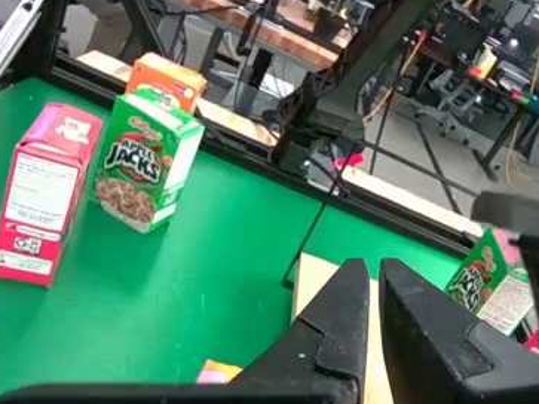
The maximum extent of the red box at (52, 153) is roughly 13.7 cm.
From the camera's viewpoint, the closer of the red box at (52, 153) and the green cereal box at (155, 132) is the red box.
